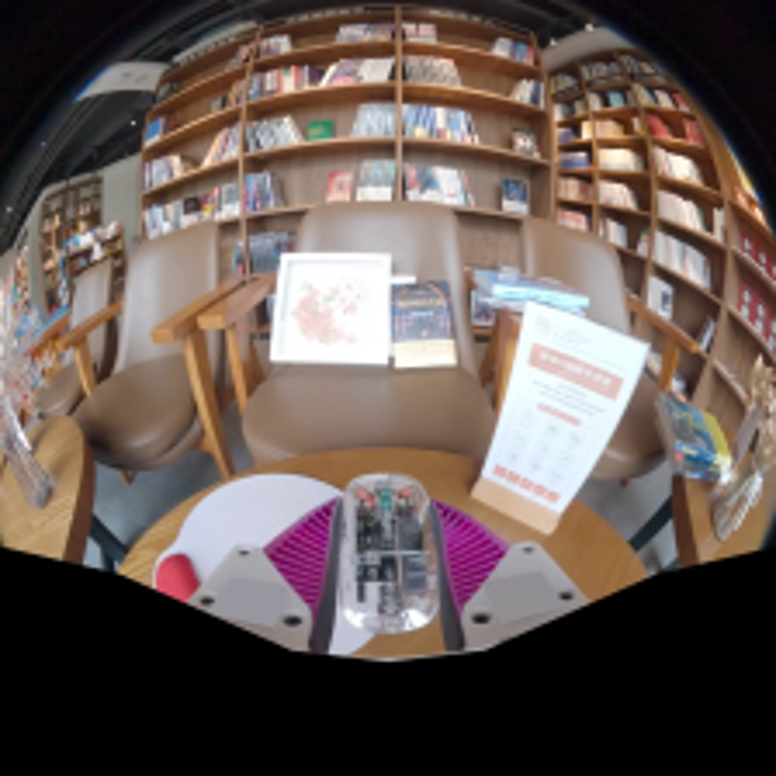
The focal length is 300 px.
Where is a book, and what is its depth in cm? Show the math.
Location: (420, 313)
Edge pixels: (393, 323), (452, 323)
Apparent size = 452 − 393 = 59 px
True size ≈ 14.8 cm
Depth = focal length × true size ÷ apparent size = 300 × 14.8 ÷ 59 = 75.3 cm
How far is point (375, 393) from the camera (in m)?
0.653
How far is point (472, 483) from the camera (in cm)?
33.4
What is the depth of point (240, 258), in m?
1.620
